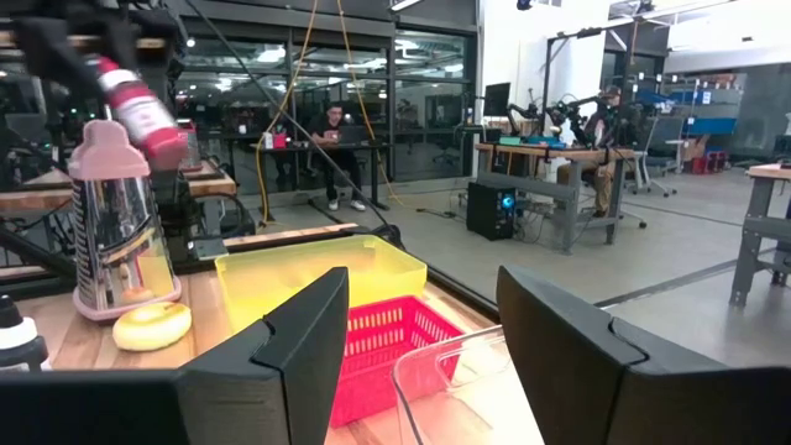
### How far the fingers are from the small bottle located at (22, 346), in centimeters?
Estimated at 39.1 cm.

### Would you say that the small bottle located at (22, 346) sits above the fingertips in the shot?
No.

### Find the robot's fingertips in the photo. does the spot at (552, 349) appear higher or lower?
In the photo, the spot at (552, 349) appears lower than the robot's fingertips.

